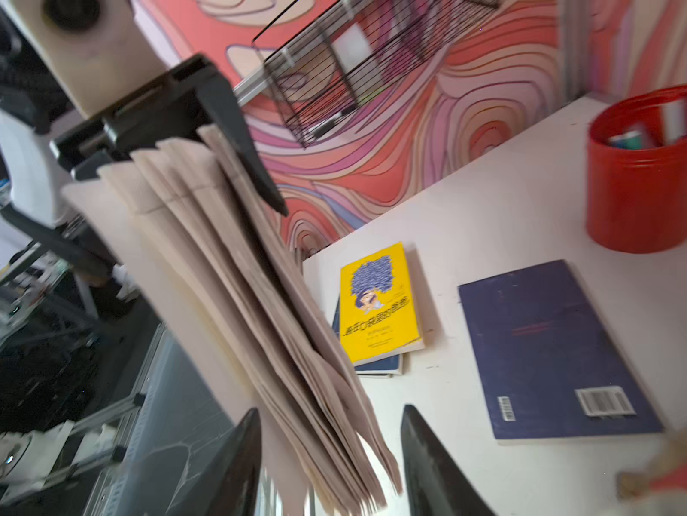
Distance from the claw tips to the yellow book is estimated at 39.6 centimeters.
